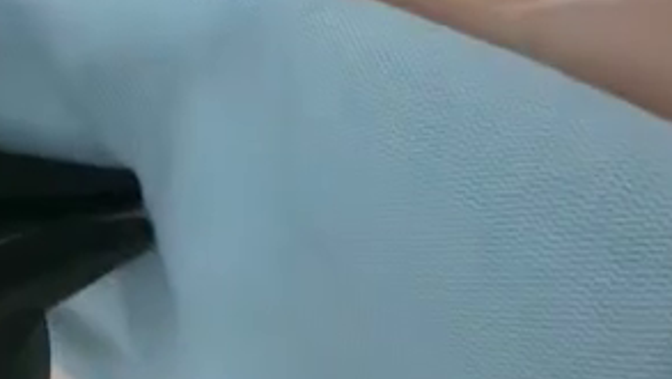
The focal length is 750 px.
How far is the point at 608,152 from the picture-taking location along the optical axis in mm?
91

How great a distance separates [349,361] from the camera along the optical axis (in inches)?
4.73

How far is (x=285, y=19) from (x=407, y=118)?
0.02 m

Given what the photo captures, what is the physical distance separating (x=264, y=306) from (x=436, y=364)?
1.35 inches

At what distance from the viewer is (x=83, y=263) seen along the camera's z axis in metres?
0.14

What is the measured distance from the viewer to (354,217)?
11.3 centimetres

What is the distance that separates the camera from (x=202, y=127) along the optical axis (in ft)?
0.41

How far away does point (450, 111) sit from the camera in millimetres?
100

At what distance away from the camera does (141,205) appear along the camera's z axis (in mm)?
145

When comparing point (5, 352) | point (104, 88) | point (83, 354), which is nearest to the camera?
point (5, 352)

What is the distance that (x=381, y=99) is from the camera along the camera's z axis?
10.5cm

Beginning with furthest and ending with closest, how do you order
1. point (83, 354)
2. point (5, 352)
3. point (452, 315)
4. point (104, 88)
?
point (83, 354) > point (104, 88) > point (452, 315) > point (5, 352)

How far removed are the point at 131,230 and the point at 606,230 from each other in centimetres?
8.9

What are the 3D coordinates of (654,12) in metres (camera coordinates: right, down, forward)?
(0.033, -0.019, 0.087)

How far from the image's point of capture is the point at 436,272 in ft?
0.35

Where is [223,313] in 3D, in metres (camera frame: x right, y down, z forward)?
(-0.021, 0.023, 0.137)

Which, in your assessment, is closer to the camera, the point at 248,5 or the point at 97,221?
the point at 248,5

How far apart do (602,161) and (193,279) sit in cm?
7.7

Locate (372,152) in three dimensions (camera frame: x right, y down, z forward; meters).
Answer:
(0.005, -0.005, 0.108)

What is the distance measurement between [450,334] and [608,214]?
27 mm

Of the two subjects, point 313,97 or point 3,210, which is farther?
point 3,210

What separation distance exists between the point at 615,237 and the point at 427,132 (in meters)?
0.03

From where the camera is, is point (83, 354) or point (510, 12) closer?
point (510, 12)
